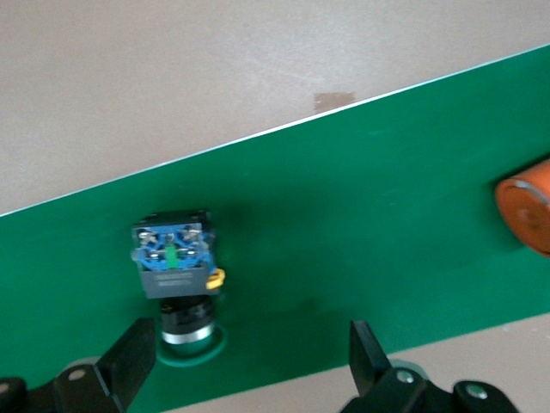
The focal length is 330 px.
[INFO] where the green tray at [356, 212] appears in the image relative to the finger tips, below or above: Above
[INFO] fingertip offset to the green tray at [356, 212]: Right by 5.5 cm, up by 5.4 cm and forward by 2.6 cm
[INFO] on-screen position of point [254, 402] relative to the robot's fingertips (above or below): Below
